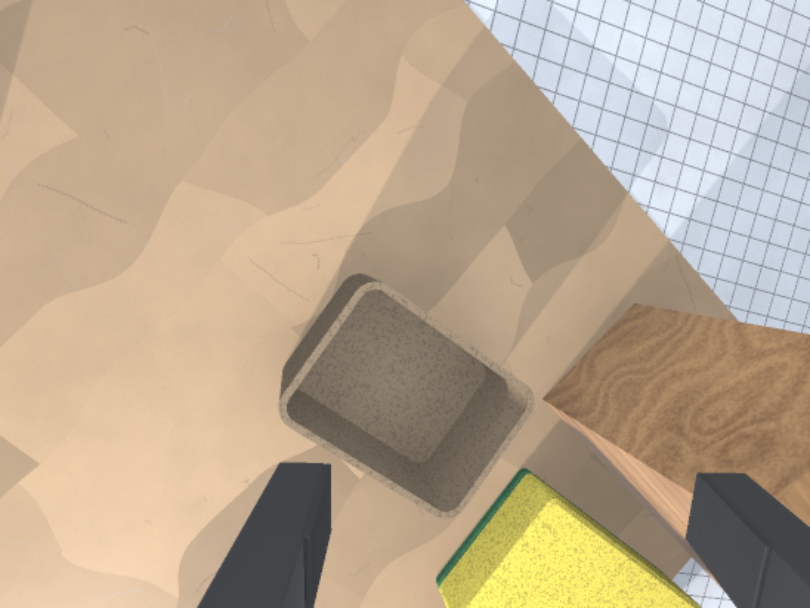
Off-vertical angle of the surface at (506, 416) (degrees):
0
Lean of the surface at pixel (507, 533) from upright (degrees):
0
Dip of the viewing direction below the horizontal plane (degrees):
78
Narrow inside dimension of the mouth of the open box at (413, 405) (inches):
2.2
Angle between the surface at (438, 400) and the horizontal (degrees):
0
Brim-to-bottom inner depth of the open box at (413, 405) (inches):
2.0
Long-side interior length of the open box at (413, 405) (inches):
3.0
